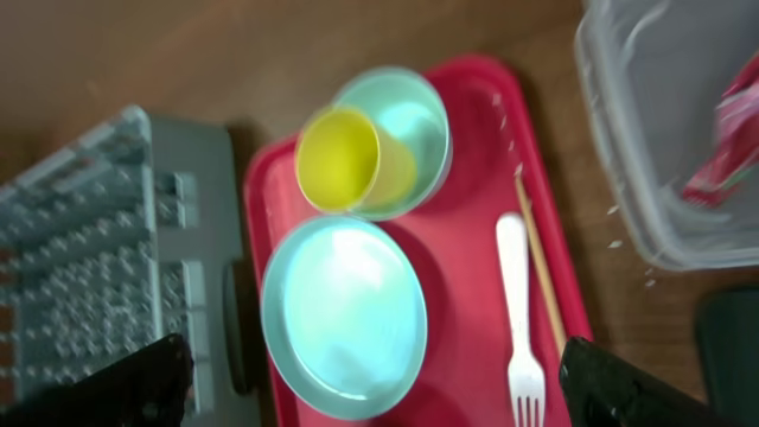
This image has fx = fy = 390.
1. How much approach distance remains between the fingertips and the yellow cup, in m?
Roughly 0.23 m
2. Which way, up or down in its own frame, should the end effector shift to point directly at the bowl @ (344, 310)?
Down
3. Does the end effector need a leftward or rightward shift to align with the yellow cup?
Left
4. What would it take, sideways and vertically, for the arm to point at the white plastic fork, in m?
0.11 m right; 0.15 m down
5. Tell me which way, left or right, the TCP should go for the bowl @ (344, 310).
Left
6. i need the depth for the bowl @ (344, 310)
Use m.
Roughly 0.37 m
